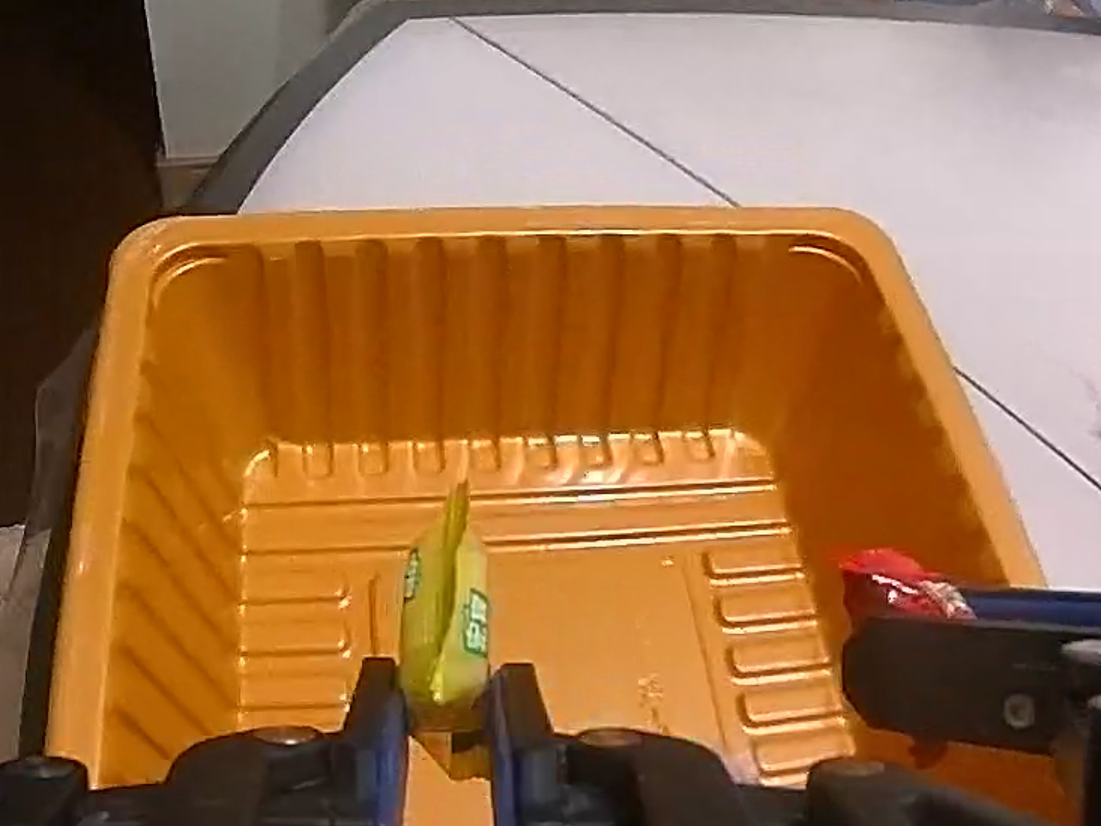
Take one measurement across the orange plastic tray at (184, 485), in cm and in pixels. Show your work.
Real span ≈ 12.9 cm
Edge pixels: (541, 211), (543, 693)
Span in pixels = √((543 − 541)² + (693 − 211)²) = 482 px
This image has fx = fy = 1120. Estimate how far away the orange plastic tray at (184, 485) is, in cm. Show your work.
Depth = focal length × real span ÷ span in pixels = 1120 × 12.9 ÷ 482 = 30.0 cm
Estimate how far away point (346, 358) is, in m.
0.31
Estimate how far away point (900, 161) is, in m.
0.45
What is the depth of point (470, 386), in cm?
32.4
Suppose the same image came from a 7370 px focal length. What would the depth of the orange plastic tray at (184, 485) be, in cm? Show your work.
Depth = focal length × real span ÷ span in pixels = 7370 × 12.9 ÷ 482 = 197.2 cm
